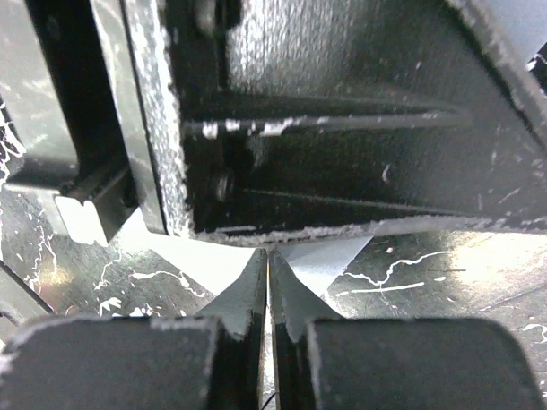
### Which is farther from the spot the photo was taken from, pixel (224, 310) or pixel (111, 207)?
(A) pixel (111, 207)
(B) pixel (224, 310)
B

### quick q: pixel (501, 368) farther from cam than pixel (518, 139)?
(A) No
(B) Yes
A

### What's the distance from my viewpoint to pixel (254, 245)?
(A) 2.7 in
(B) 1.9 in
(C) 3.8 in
A

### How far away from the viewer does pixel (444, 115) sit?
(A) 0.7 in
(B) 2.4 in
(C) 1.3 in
B

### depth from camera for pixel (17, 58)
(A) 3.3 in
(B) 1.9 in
B

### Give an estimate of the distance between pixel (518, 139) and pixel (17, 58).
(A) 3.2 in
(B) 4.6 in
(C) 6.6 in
A

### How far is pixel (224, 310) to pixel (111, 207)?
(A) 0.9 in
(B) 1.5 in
B

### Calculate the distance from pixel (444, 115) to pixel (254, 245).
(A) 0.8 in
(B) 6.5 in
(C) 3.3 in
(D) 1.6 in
D

